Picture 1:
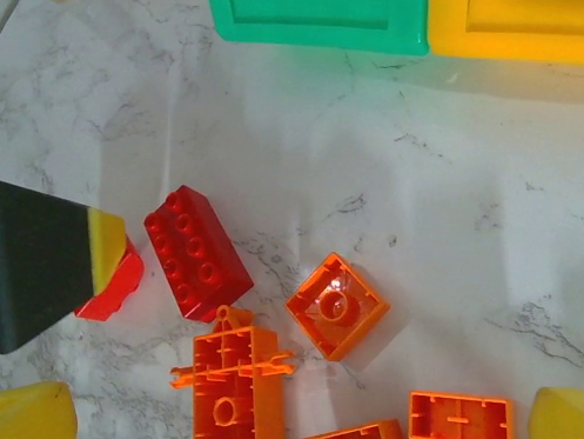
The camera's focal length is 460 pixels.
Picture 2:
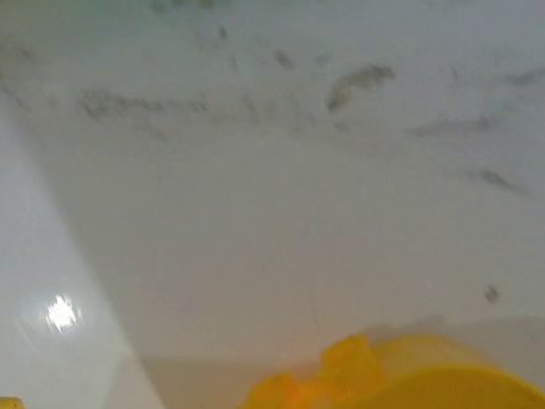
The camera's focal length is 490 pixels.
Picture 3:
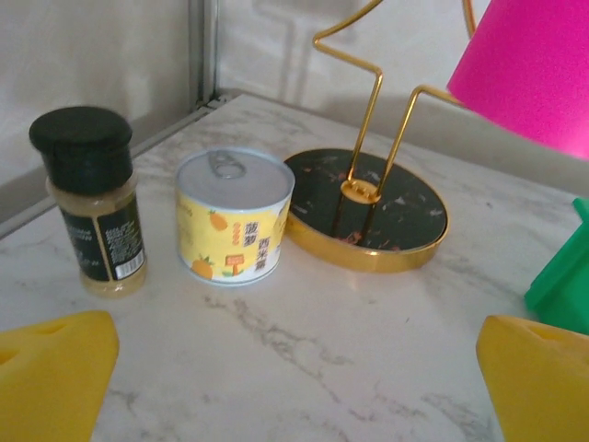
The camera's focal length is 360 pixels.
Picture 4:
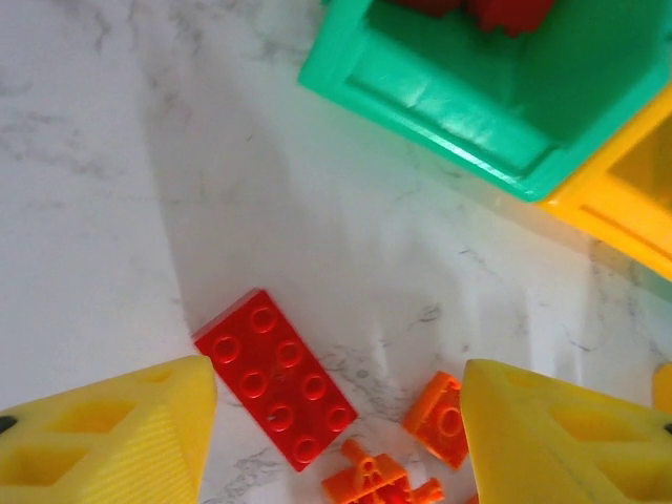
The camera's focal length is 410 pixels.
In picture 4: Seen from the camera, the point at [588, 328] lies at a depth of 0.238 m.
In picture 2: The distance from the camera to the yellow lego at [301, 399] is 0.085 m.
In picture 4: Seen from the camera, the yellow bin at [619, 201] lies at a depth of 0.187 m.
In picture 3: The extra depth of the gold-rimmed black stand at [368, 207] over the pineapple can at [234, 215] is 0.095 m.
